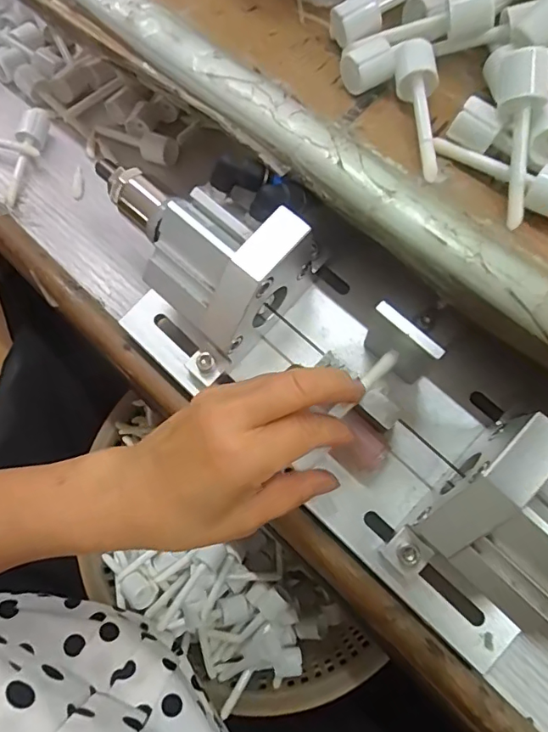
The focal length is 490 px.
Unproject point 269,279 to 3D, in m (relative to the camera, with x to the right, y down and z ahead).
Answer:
(-0.002, -0.042, 0.238)

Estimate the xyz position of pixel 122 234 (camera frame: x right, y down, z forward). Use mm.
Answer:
(-109, -94, 355)

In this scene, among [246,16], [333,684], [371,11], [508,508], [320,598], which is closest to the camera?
[508,508]

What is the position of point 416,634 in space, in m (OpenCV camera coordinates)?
(0.074, 0.140, 0.257)

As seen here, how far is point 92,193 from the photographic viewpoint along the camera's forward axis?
372mm

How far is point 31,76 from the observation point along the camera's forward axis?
39.8 cm

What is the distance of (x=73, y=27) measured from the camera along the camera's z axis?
0.299 metres

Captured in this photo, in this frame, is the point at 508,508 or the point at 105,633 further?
the point at 105,633

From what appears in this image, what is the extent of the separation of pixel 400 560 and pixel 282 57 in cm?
27.9

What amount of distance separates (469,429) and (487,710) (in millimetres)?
139

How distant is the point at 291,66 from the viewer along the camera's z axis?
0.910ft

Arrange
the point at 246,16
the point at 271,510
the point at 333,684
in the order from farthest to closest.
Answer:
1. the point at 333,684
2. the point at 246,16
3. the point at 271,510

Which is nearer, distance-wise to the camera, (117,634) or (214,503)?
(214,503)

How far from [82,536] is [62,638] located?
3.56 inches

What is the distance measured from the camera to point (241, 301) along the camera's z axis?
9.55 inches

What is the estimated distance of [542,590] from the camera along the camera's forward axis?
21.6cm

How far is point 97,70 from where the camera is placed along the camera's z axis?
39.5 centimetres

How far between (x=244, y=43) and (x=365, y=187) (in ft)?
0.421

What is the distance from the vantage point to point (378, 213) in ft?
0.760

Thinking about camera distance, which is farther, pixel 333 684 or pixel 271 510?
pixel 333 684

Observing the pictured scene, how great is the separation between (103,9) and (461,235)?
24.2cm

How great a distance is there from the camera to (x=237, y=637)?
1.336 ft
